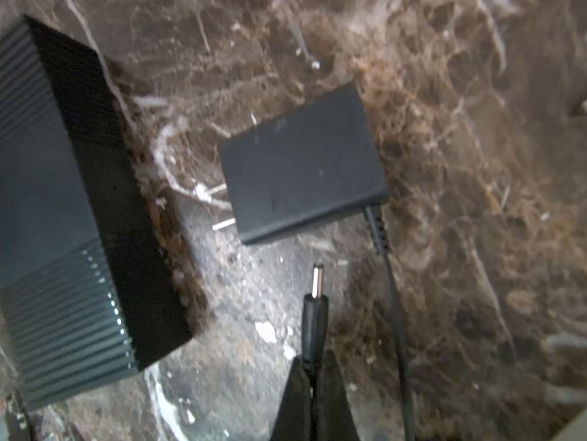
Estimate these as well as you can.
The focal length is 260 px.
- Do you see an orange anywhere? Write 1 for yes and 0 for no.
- 0
- Tell me the distance from the camera to the adapter. Don't guess: give "n/a" if it isn't shown.
- 3.1 inches.
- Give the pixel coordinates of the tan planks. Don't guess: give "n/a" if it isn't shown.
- n/a
- If you measured straight from the surface at 397,258 to the surface at 250,428 with a ruler, what would you get?
- 3.8 inches.
- Give an estimate of the distance between the surface at 93,321 and the surface at 73,48.
- 4.5 inches.
